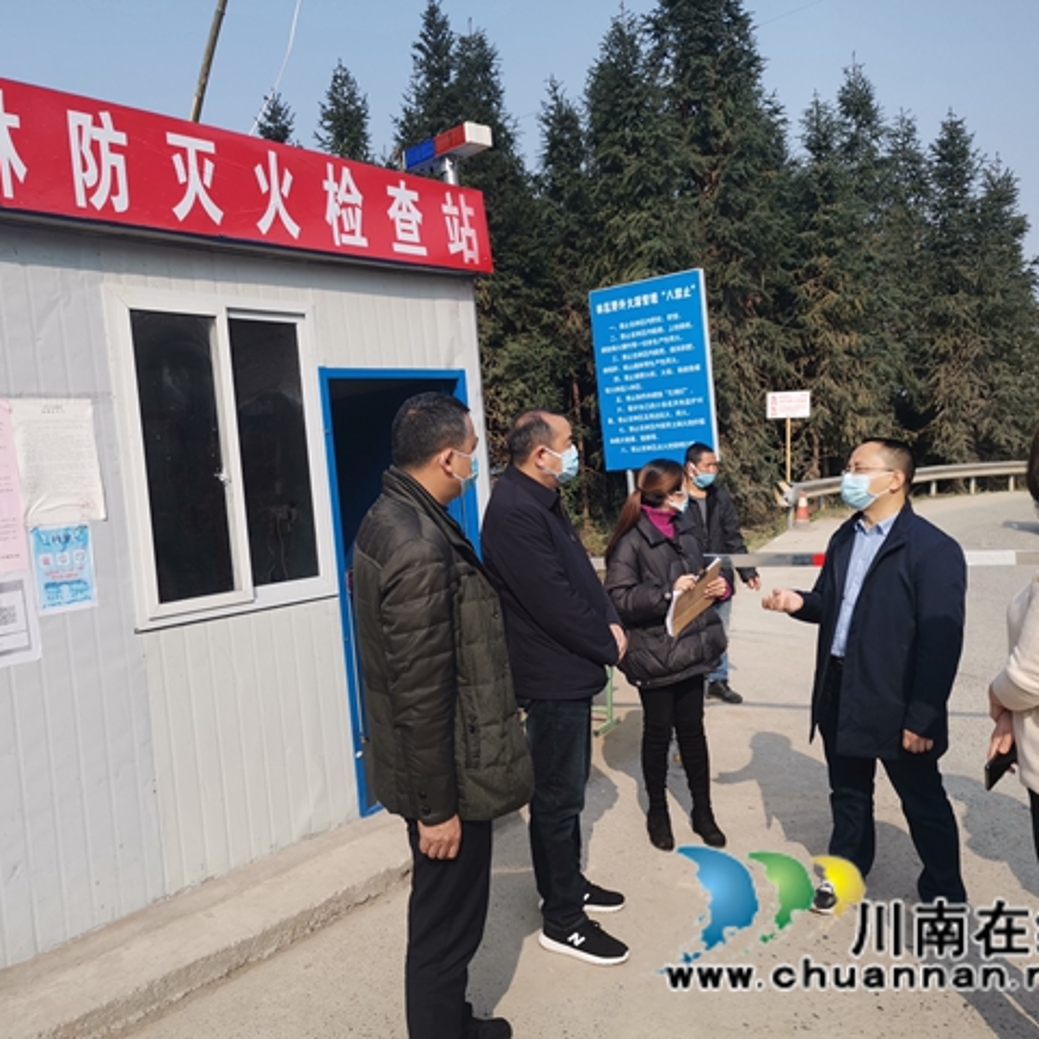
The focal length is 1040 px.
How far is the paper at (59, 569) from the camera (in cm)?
368.8
